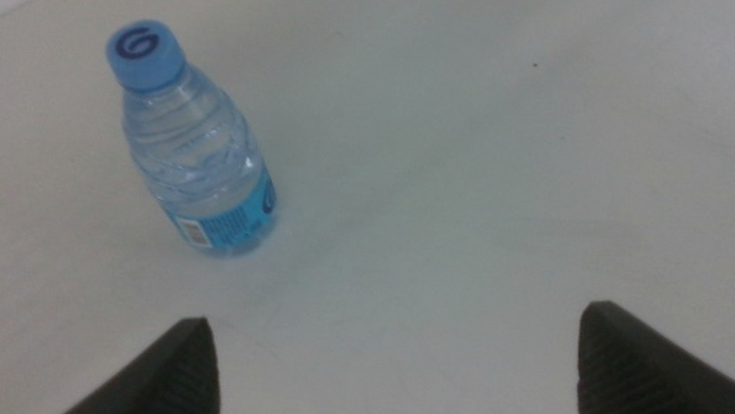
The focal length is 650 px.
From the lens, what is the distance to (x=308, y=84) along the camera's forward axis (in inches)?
19.45

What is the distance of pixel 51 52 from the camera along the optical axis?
53.8 centimetres

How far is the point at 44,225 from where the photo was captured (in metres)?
0.444

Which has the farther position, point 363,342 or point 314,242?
point 314,242

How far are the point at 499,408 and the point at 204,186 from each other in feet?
0.639

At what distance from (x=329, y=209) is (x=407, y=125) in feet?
0.284

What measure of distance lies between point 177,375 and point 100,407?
13mm

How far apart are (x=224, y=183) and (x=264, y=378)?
4.39 inches

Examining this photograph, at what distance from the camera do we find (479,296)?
1.268 feet

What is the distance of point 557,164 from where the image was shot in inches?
17.01

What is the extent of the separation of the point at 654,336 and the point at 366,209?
0.328 metres

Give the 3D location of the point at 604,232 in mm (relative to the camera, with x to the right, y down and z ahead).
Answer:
(145, 16, 401)

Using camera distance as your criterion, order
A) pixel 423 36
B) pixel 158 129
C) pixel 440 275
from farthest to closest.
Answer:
pixel 423 36 > pixel 440 275 > pixel 158 129

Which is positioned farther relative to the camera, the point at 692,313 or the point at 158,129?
the point at 692,313

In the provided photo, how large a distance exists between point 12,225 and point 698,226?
441mm

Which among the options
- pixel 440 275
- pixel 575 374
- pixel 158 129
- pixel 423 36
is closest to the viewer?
pixel 158 129

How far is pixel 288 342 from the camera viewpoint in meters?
0.381

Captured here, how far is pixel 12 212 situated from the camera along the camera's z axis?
1.485 ft

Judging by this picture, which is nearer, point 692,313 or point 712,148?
point 692,313

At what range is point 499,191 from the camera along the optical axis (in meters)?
0.424

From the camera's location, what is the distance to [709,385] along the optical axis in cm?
8.6

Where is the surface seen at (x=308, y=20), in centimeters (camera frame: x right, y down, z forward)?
(-4.8, -15.2, 53.4)

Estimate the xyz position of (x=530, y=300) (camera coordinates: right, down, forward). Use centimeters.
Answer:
(9.5, 5.4, 38.2)
